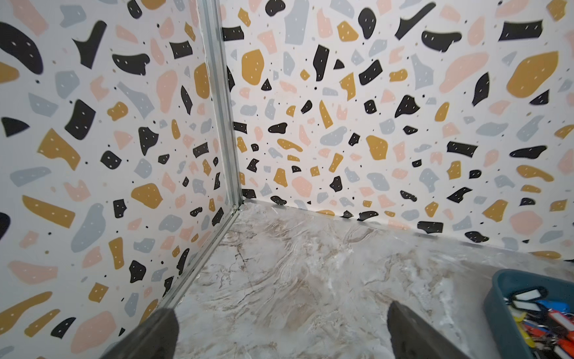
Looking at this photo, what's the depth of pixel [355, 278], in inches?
approx. 16.6 in

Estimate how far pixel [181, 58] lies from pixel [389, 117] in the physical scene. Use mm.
approx. 419 mm

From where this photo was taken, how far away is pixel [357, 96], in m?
approx. 0.463 m

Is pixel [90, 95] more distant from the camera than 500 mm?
no

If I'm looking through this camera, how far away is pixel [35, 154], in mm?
approx. 236 mm

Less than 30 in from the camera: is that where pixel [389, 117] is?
yes

